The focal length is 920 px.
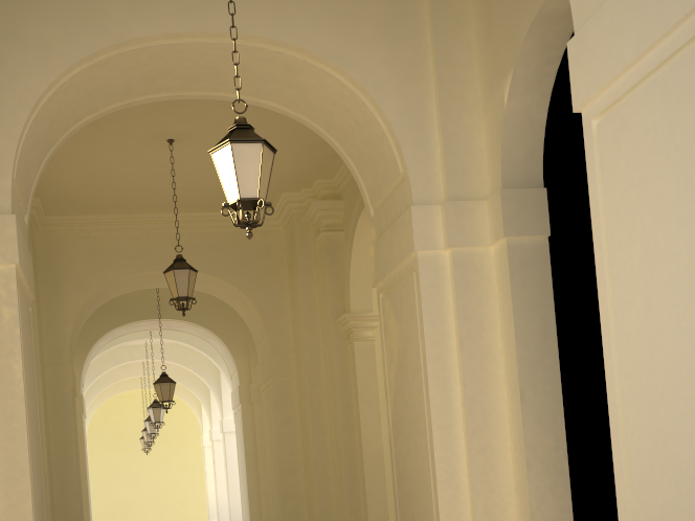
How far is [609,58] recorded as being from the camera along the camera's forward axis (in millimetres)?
5509

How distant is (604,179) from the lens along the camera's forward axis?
5583 mm

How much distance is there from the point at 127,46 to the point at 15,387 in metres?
3.27

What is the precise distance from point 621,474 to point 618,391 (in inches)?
18.8

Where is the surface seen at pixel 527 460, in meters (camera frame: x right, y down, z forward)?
(1.61, 1.76, 8.09)

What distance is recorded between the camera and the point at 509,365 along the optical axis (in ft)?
27.8

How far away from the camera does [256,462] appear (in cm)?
2069

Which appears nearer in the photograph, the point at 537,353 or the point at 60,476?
the point at 537,353

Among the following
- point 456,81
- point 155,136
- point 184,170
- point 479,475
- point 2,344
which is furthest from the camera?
point 184,170

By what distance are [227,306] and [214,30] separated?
43.0ft

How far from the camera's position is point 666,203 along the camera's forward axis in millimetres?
4984

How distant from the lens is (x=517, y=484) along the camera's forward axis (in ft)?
27.1

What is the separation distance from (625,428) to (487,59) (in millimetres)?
4683

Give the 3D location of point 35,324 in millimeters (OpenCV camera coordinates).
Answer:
(-5156, 1017, 15013)

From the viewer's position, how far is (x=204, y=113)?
12.9 metres

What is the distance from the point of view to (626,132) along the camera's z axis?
538 centimetres

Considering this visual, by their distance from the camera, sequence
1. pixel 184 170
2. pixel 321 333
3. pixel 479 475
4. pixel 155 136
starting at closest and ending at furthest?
pixel 479 475
pixel 155 136
pixel 184 170
pixel 321 333

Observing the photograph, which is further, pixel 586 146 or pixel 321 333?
pixel 321 333

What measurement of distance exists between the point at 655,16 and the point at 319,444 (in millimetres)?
11553

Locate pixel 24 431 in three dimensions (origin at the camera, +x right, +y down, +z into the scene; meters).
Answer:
(-2.73, 1.41, 7.51)

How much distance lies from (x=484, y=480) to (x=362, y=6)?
4534mm

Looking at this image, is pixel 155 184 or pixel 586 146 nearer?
pixel 586 146

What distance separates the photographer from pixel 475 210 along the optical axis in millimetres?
8865
